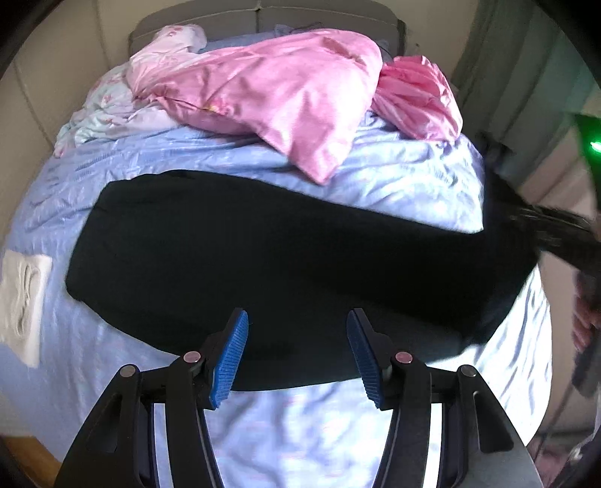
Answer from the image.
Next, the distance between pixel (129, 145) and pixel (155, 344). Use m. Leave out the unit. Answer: 0.452
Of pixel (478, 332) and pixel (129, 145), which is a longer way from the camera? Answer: pixel (129, 145)
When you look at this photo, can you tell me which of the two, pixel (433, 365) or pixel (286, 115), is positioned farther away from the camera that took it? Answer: pixel (286, 115)
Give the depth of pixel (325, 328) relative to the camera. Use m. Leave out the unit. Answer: 0.261
